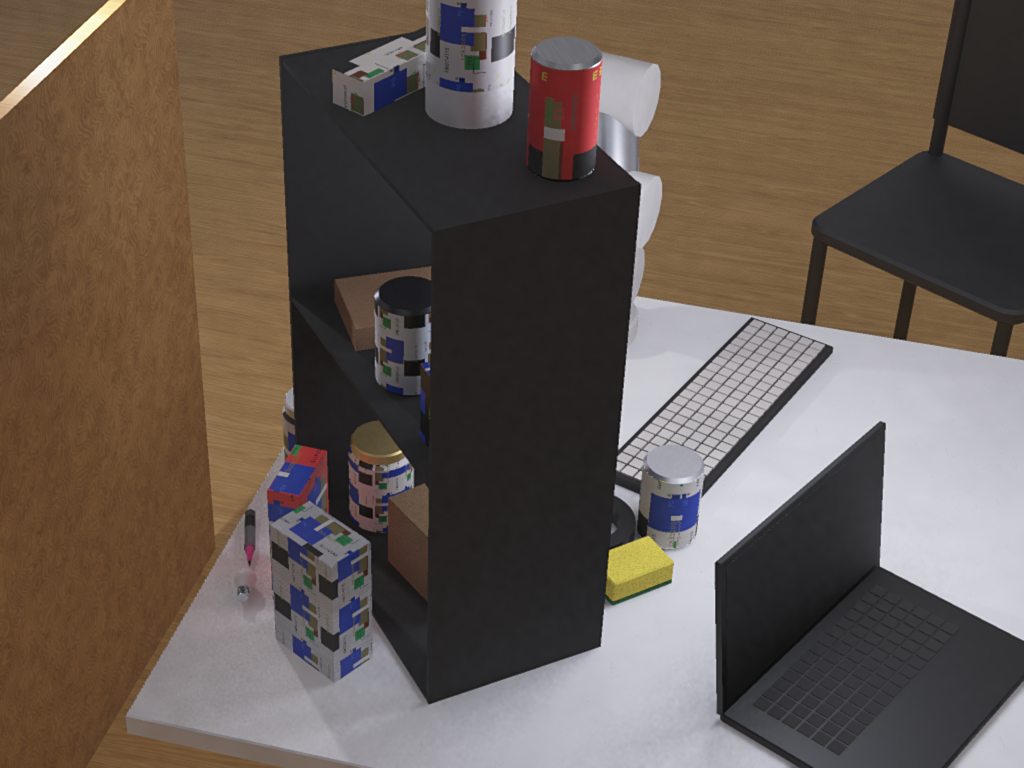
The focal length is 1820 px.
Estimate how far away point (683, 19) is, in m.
5.081
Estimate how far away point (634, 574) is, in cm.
212.5
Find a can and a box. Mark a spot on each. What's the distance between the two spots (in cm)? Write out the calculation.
Can: pixel (563, 108), depth ≈ 167.2 cm
Box: pixel (382, 75), depth ≈ 181.1 cm
Difference across the image ≈ 18.4 cm
Depth difference = 181.1 - 167.2 = 13.9 cm
Distance = sqrt(difference across the image^2 + depth difference^2) = sqrt(18.4^2 + 13.9^2) = 23.1 cm
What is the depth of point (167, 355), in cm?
281.7
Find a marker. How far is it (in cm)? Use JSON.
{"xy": [249, 534], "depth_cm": 219.1}
